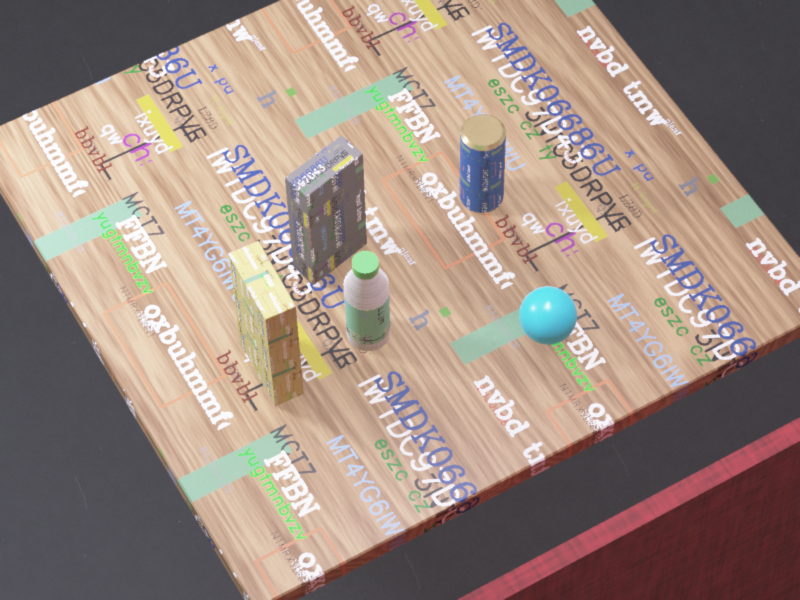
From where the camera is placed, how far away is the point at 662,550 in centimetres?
223.7

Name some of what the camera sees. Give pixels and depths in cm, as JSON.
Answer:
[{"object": "box", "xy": [266, 323], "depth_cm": 265.1}, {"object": "can", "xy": [482, 163], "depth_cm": 285.1}]

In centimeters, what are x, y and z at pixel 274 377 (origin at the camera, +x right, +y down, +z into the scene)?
(-14.0, 8.7, 274.8)

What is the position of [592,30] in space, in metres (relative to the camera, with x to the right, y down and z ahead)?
(0.242, -0.339, 3.091)

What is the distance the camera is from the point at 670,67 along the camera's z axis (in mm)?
3954

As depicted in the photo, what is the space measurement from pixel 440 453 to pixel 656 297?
0.328 metres

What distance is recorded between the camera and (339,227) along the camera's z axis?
2.841 meters

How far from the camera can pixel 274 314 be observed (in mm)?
2647

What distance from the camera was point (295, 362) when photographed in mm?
2744

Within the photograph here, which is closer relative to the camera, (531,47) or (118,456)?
(531,47)

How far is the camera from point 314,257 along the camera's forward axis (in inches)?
111.94

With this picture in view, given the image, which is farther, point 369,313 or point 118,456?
point 118,456

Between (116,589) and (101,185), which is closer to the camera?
(101,185)

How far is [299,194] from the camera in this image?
2.749m

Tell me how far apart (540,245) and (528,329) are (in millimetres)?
150

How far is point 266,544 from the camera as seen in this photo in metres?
2.704

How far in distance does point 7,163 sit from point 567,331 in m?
0.724

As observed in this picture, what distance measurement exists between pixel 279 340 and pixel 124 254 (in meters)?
0.314
